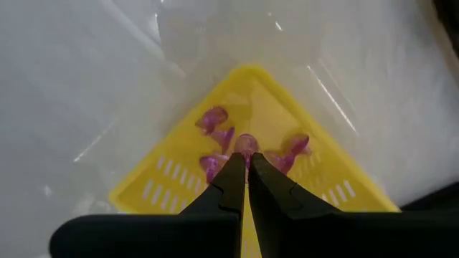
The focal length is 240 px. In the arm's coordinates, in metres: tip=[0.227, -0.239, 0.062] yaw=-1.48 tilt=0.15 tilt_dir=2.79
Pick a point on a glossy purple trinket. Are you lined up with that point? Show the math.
Glossy purple trinket: pixel (244, 144)
Where the gripper would land: (248, 113)
Offset right in the image ≈ -0.001 m
Offset up in the image ≈ -0.024 m
Image right, in the arm's axes = (cos(yaw), sin(yaw)) = (cos(-1.48), sin(-1.48)) = (0.091, -0.996)
Image up, in the arm's axes = (-sin(yaw), cos(yaw)) = (0.996, 0.091)
Move = offset right × image right + offset up × image up = -0.001 × (0.091, -0.996) + (-0.024) × (0.996, 0.091) = (-0.024, -0.001) m
Target = tip + move = (0.227, -0.239) + (-0.024, -0.001) = (0.203, -0.240) m
Length of the move = √((-0.024)² + (-0.001)²) = 0.024 m
Lined up (within 0.02 m)? 0.024 ≥ 0.02, so no
